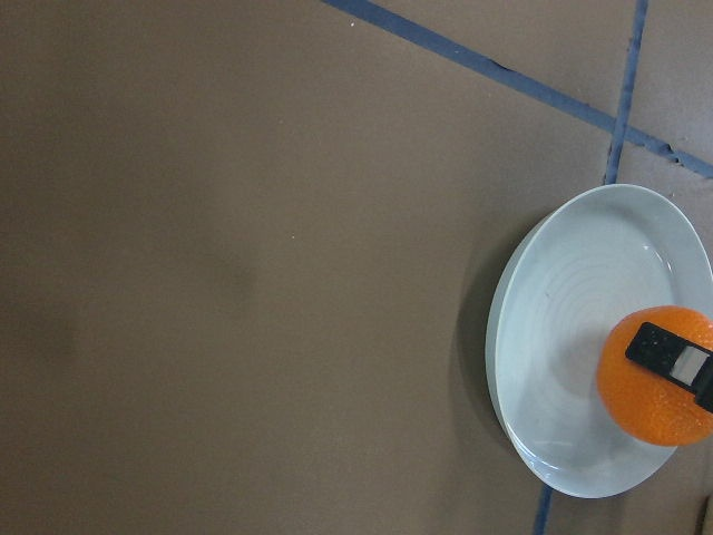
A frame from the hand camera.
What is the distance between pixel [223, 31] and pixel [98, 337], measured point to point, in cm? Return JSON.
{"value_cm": 14.0}
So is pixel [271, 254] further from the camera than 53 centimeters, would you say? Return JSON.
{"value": false}
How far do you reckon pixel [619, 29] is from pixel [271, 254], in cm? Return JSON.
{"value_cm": 26.3}
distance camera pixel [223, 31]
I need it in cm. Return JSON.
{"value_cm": 22.6}
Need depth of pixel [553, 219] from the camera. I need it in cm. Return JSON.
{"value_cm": 29.3}
